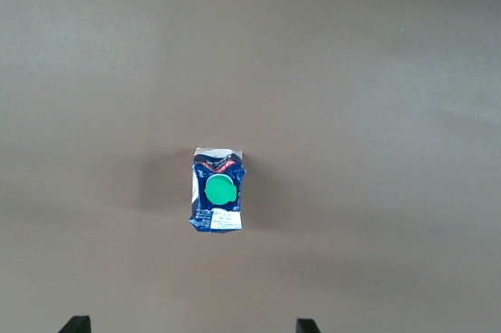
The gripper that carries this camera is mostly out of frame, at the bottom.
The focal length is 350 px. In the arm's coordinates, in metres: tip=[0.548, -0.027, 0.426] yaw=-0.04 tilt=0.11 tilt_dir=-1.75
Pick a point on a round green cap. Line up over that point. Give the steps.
Round green cap: pixel (220, 190)
Going straight down, the gripper lands at: (211, 206)
Gap right in the image ≈ 0.010 m
Gap up in the image ≈ 0.018 m
Image right, in the arm's axes = (cos(yaw), sin(yaw)) = (cos(-0.04), sin(-0.04)) = (0.999, -0.040)
Image up, in the arm's axes = (-sin(yaw), cos(yaw)) = (0.040, 0.999)
Move = gap right × image right + gap up × image up = 0.010 × (0.999, -0.040) + 0.018 × (0.040, 0.999) = (0.011, 0.018) m
New position = tip + move = (0.548, -0.027) + (0.011, 0.018) = (0.559, -0.009) m
Length of the move = √(0.011² + 0.018²) = 0.021 m
Lined up before moving (within 0.02 m)? 0.021 ≥ 0.02, so no
